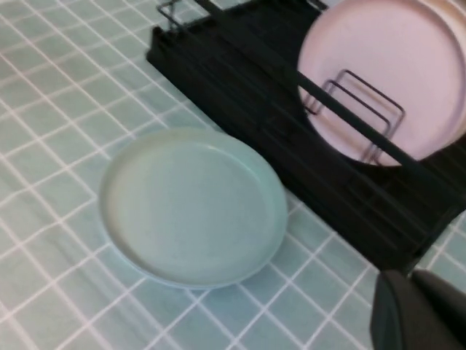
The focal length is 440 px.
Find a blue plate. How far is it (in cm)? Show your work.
Position in the image: (193, 203)
Opposite edges: (100, 208), (286, 208)
Apparent size = 286 - 100 = 186 px
Real size ≈ 18.7 cm
Depth = focal length × real size / apparent size = 440 × 18.7 / 186 = 44.2 cm
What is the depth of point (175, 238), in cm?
43.1
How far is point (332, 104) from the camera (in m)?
0.426
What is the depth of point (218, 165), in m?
0.493
